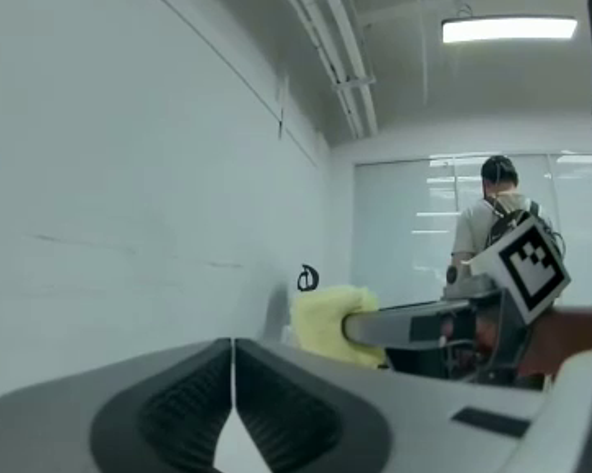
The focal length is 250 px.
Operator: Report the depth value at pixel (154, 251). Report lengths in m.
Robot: 0.79
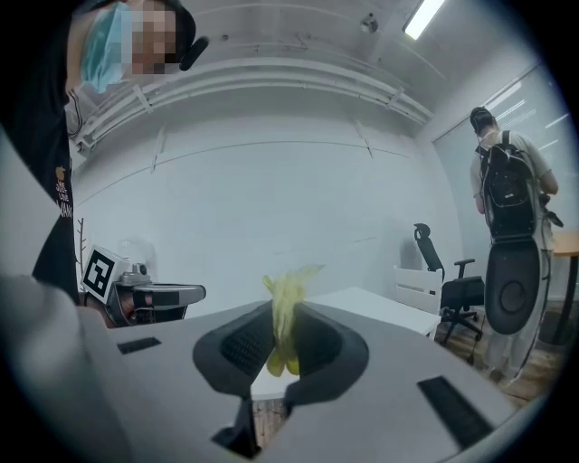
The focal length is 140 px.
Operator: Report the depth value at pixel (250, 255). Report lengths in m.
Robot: 1.06
